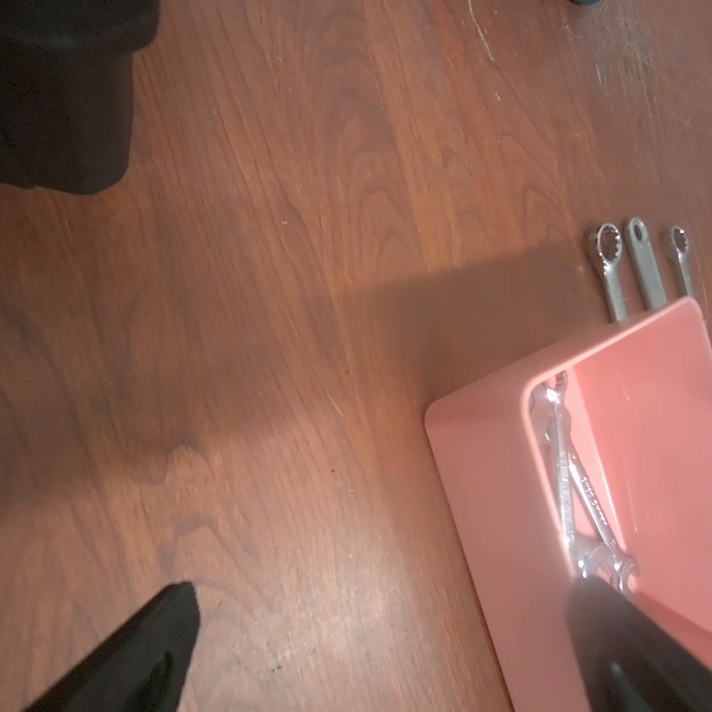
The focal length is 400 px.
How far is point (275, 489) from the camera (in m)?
0.185
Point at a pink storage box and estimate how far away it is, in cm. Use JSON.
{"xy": [654, 438], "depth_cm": 26.4}
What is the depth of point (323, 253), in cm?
20.8
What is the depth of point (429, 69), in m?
0.258
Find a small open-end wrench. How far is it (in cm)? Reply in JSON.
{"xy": [603, 248], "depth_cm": 32.8}
